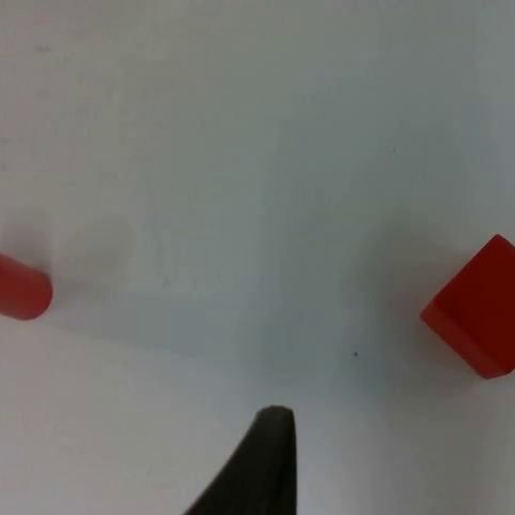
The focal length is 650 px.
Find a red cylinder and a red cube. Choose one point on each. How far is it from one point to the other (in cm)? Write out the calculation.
Red cylinder: at (16, 290), depth ≈ 33.0 cm
Red cube: at (500, 306), depth ≈ 31.1 cm
Offset in the image plane ≈ 23.7 cm
Depth offset = 33.0 - 31.1 = 1.9 cm
Straight-line distance = √(offset in the image plane² + depth offset²) = √(23.7² + 1.9²) = 23.8 cm
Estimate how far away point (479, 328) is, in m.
0.31
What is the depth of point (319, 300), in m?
0.36
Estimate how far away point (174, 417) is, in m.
0.35
